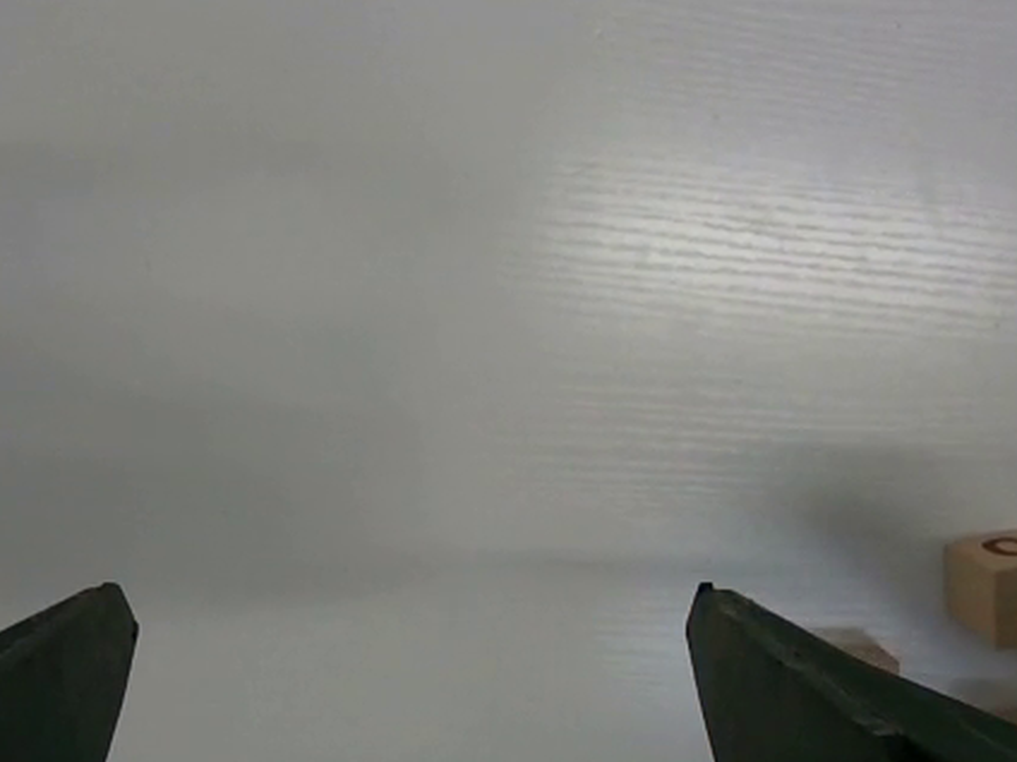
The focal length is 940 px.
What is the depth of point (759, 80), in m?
0.289
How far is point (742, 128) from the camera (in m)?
0.293
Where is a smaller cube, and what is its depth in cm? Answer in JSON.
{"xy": [1011, 583], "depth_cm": 30.6}
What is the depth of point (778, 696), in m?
0.108
